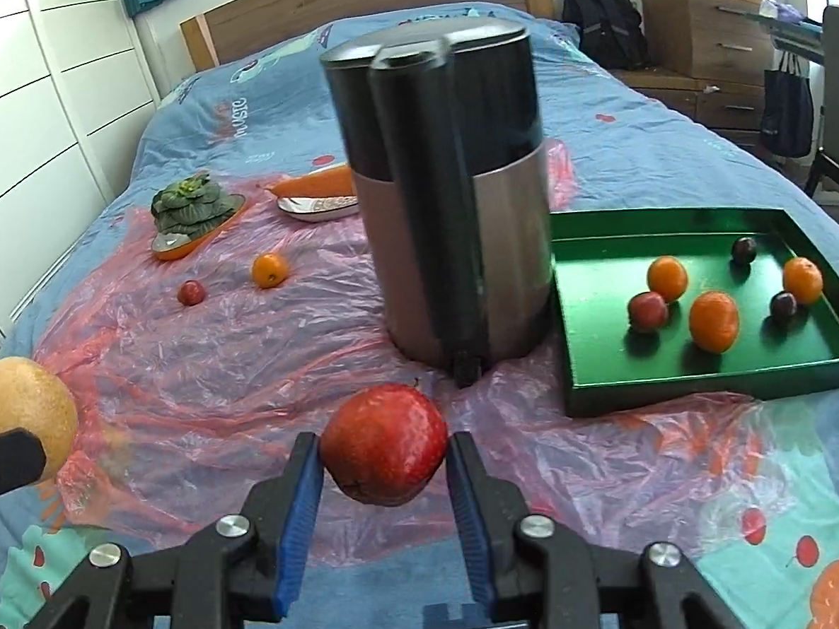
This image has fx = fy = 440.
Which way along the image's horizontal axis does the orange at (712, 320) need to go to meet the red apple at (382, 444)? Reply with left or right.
Left
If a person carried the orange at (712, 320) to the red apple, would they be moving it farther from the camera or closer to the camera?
Closer
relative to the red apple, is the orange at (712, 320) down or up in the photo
Up
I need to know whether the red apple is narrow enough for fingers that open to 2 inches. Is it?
Yes
